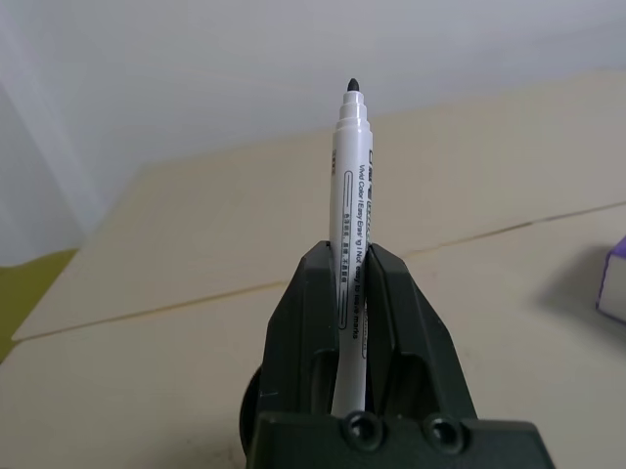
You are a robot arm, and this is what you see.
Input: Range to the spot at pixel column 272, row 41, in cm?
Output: 74.6
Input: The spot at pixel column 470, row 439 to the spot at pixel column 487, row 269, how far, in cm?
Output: 32.4
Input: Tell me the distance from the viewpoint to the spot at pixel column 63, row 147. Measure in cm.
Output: 85.9
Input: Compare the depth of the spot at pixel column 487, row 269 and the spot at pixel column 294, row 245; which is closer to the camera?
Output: spot at pixel column 487, row 269
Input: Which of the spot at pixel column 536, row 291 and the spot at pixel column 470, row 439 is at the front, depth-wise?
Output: spot at pixel column 470, row 439
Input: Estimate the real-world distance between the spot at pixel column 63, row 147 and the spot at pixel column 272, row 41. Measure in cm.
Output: 52.9
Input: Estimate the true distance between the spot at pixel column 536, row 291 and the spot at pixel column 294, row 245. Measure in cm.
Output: 24.8
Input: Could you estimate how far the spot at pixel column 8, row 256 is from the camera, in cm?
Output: 101.6
